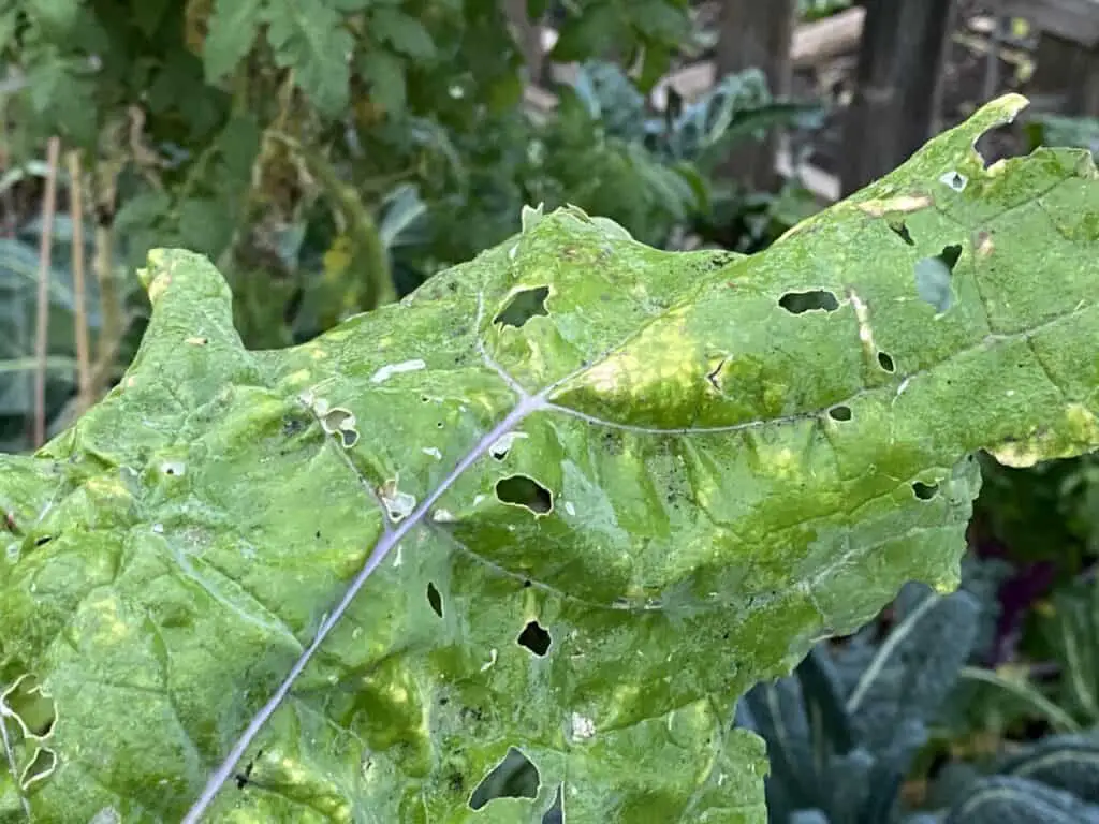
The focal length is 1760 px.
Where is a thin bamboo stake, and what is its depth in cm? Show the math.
Location: (45, 295)
Opposite edges: (37, 447), (52, 137)
Span in the image = √((52 - 37)² + (447 - 137)²) = 310 px
True span ≈ 32.0 cm
Distance = focal length × true span / span in the image = 1760 × 32.0 / 310 = 181.7 cm
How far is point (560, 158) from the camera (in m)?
1.717
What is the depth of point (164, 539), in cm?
100.3
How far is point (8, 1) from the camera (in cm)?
143.1
